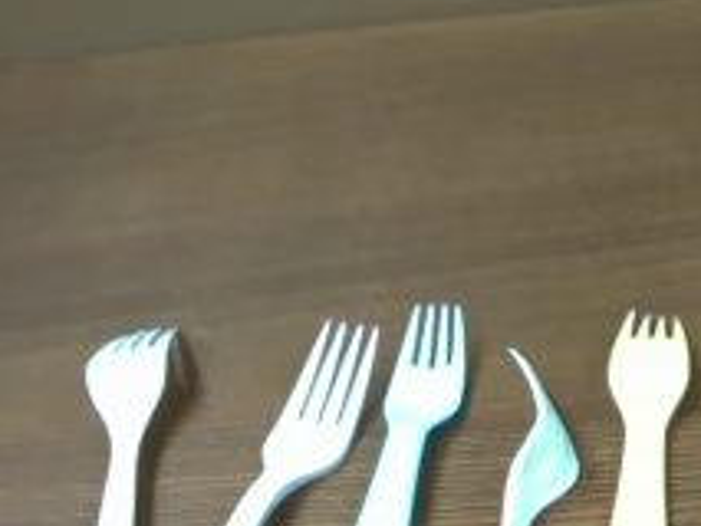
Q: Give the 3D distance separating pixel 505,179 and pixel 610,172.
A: roughly 0.046 meters
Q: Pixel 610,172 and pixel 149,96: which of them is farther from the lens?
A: pixel 149,96
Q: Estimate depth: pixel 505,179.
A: roughly 0.461 meters
